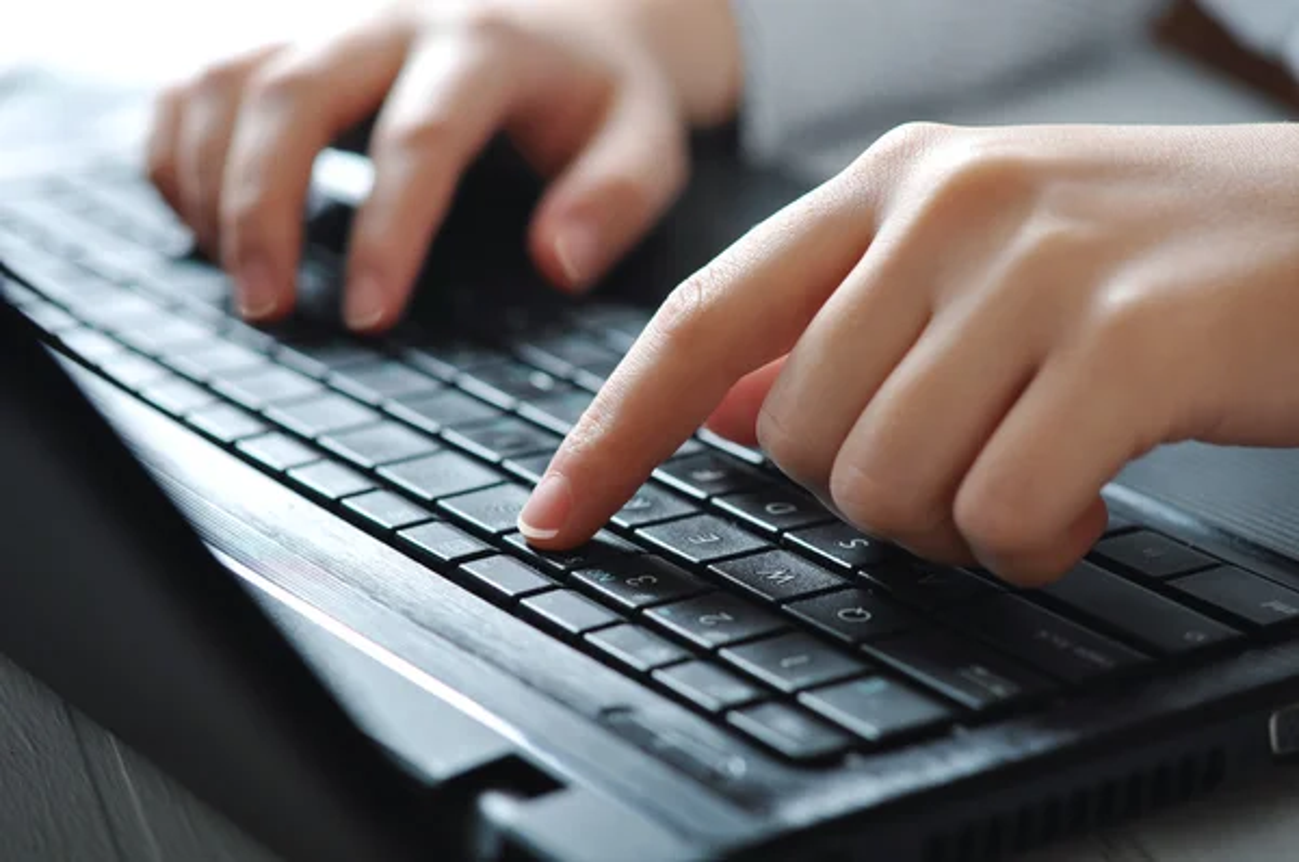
[INFO] distance camera to the keyboard key at [1135, 611] (inches): 17.4
